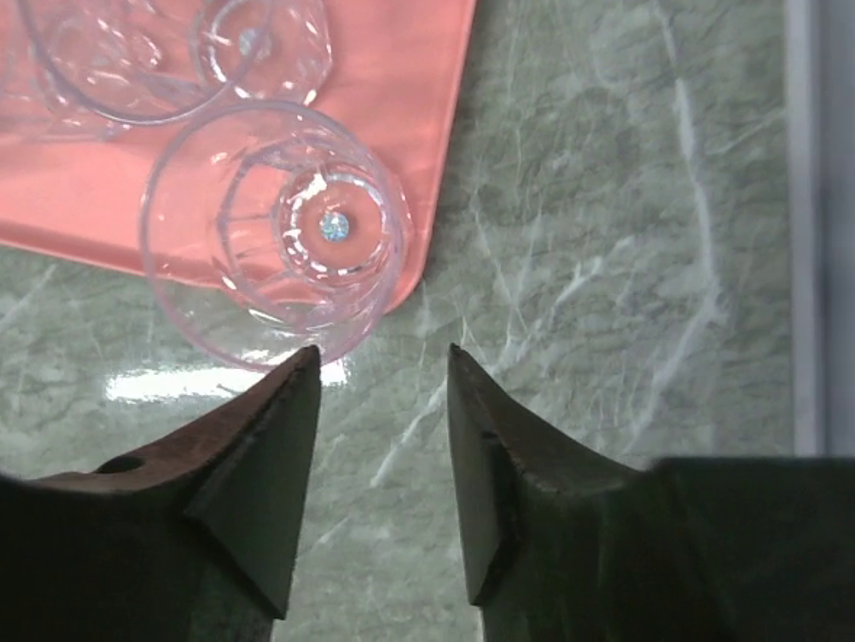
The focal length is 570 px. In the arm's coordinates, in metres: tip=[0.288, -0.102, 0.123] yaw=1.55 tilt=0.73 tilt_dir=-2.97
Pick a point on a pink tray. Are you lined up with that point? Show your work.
Pink tray: pixel (63, 199)
Spot straight below the gripper: (435, 290)
Error right in the picture ≈ -0.184 m
Error up in the picture ≈ 0.041 m
Picture right, in the arm's axes = (cos(yaw), sin(yaw)) = (cos(1.55), sin(1.55)) = (0.021, 1.000)
Picture up, in the arm's axes = (-sin(yaw), cos(yaw)) = (-1.000, 0.021)
Move = error right * picture right + error up * picture up = -0.184 * (0.021, 1.000) + 0.041 * (-1.000, 0.021) = (-0.045, -0.183) m
Target = tip + move = (0.288, -0.102) + (-0.045, -0.183) = (0.243, -0.285) m
Length of the move = sqrt((-0.045)^2 + (-0.183)^2) = 0.188 m
Lined up (within 0.02 m)? 0.188 >= 0.02, so no
